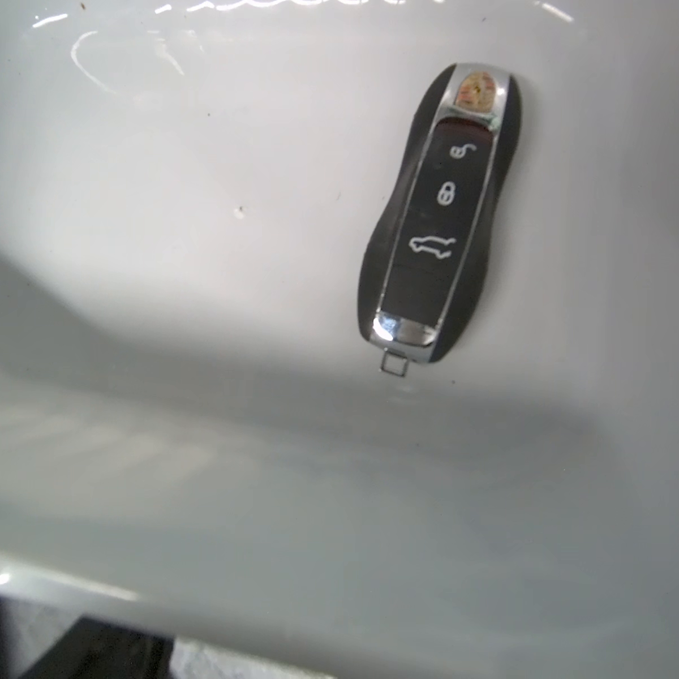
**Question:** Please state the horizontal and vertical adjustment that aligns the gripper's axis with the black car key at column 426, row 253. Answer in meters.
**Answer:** Shift 0.031 meters to the right and 0.060 meters up.

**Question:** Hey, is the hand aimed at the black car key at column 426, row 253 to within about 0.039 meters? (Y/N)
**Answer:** N

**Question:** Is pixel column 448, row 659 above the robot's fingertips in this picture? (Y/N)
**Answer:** N.

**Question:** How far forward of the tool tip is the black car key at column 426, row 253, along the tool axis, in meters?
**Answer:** It's 0.035 meters.

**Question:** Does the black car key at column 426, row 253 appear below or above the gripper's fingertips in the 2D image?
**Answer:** In the 2D image, the black car key at column 426, row 253 is above the gripper's fingertips.

